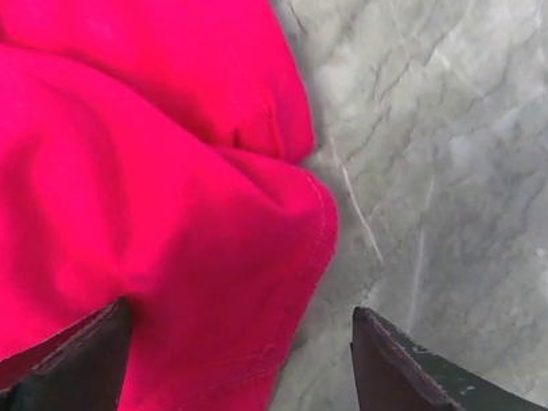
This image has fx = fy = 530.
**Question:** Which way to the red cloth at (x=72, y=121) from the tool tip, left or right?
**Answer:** left

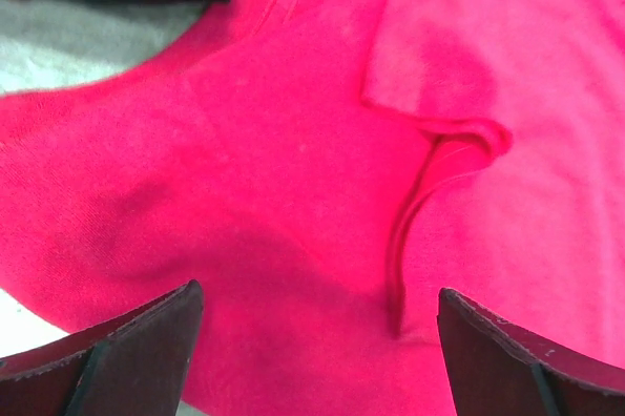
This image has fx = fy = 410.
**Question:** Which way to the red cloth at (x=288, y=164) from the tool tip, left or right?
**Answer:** left

